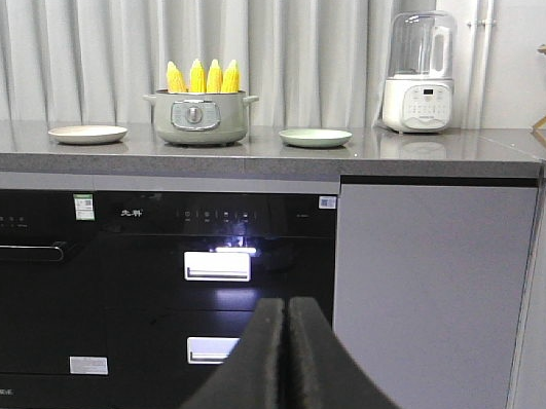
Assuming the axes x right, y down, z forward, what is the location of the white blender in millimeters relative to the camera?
(393, -369, 1548)
